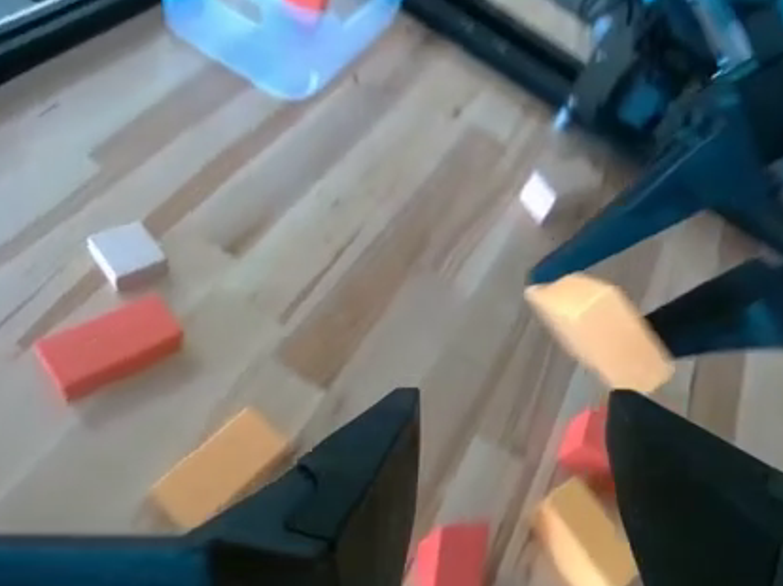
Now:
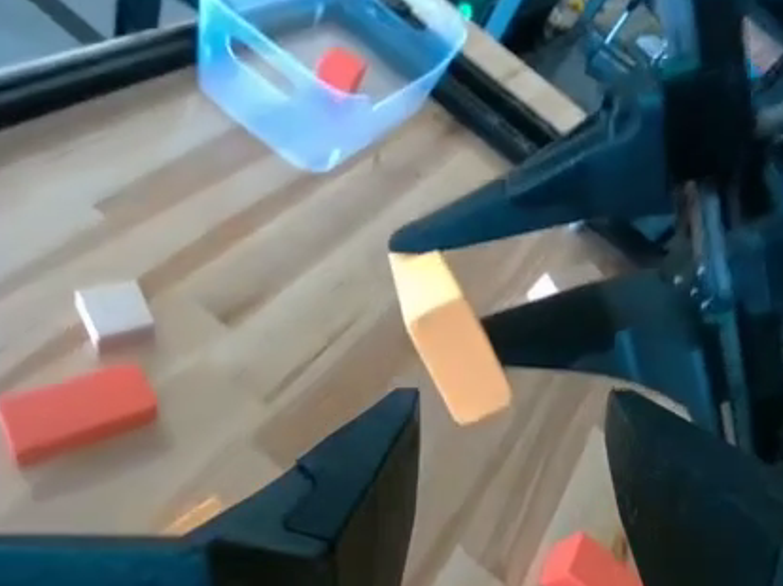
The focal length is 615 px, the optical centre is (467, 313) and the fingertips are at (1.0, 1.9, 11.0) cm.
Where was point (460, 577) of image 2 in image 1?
[481, 461]
